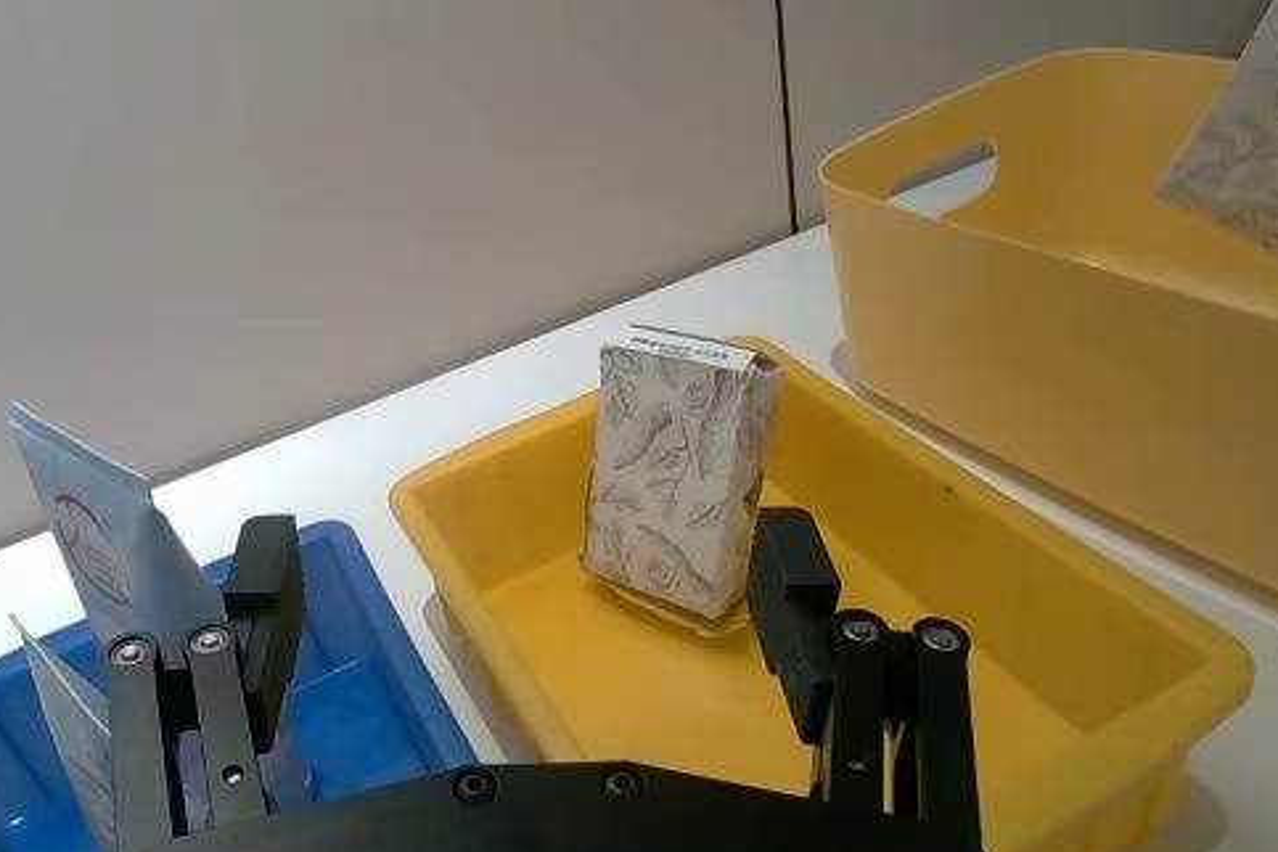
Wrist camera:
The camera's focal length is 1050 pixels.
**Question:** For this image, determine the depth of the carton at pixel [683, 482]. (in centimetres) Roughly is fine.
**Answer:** I'd say 40cm.

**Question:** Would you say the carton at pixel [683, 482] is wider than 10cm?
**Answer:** No.

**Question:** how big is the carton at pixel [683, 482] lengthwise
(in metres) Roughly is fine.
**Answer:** 0.11m or so.

